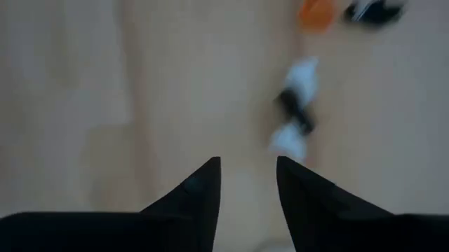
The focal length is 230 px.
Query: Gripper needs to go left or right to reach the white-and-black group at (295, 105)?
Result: Right, no doubt.
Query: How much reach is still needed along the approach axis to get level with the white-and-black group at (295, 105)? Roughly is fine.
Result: Roughly 2 inches.
